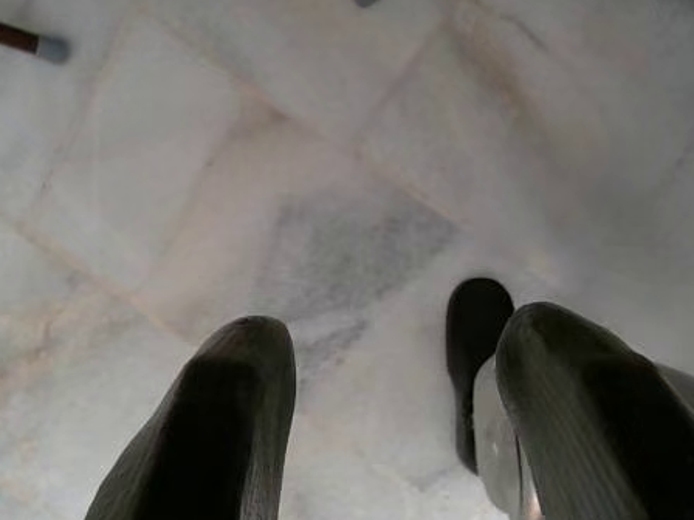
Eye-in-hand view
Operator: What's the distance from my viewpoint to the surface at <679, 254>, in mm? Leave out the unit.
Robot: 627
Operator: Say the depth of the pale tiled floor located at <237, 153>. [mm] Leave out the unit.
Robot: 664
